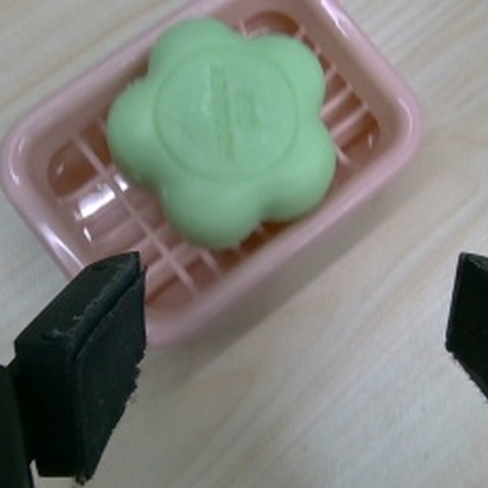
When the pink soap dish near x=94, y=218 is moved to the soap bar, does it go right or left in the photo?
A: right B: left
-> A
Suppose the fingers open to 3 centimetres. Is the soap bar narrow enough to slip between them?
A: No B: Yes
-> A
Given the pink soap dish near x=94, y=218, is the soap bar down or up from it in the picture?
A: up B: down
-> A
